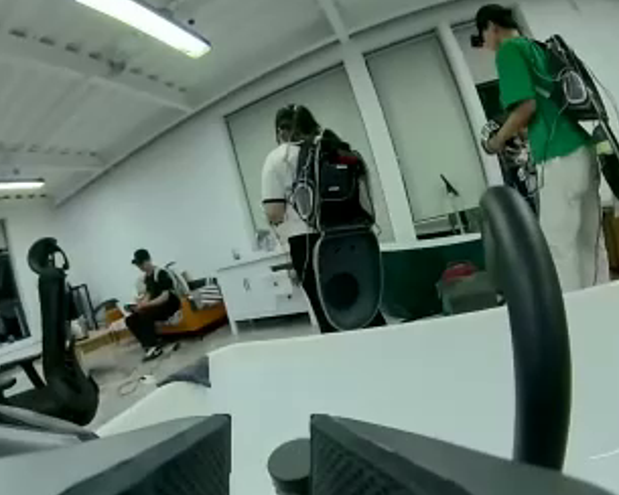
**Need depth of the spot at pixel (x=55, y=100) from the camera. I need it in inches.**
92.4 in

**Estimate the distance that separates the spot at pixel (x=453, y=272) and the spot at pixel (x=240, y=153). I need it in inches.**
109.1 in

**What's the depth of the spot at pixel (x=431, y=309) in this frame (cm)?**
242.2 cm

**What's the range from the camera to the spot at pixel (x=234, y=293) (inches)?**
125.3 in

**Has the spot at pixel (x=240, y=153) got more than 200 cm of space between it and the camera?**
yep

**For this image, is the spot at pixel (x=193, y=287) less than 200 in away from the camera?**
yep

